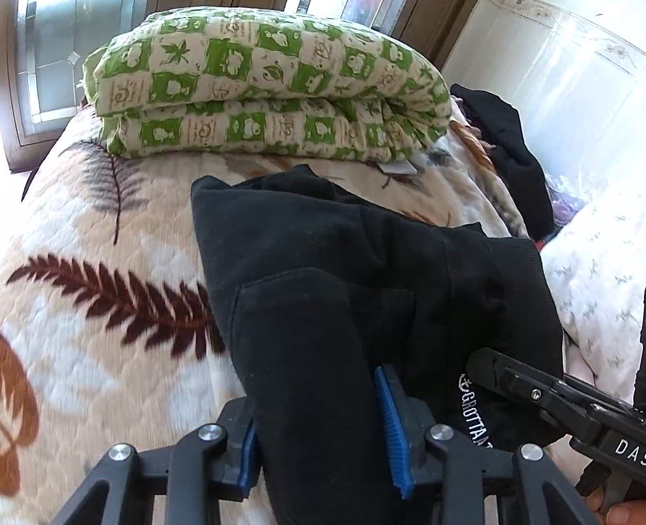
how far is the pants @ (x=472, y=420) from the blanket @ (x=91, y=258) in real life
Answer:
Approximately 11.5 inches.
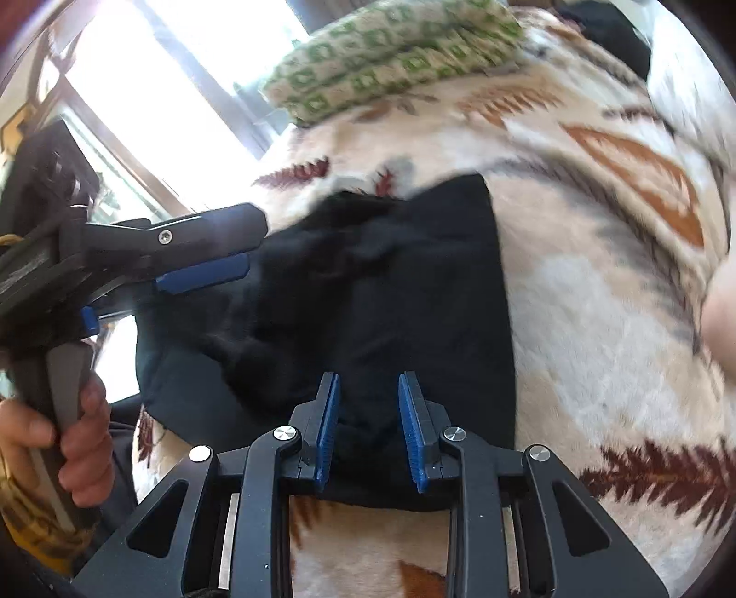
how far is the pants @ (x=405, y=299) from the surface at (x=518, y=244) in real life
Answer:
Approximately 3.3 inches.
